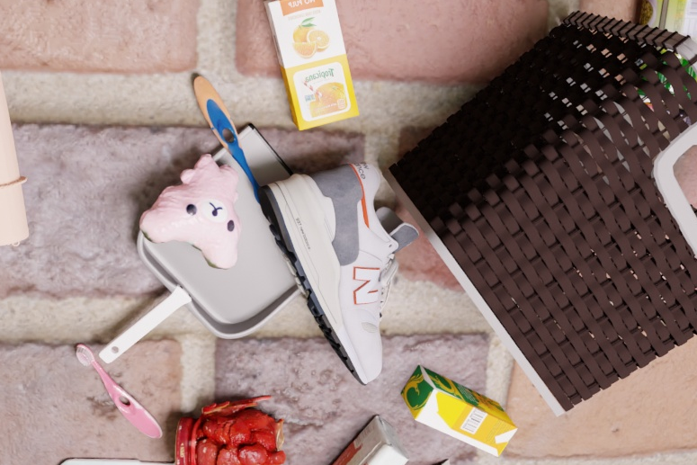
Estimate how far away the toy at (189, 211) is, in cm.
75.8
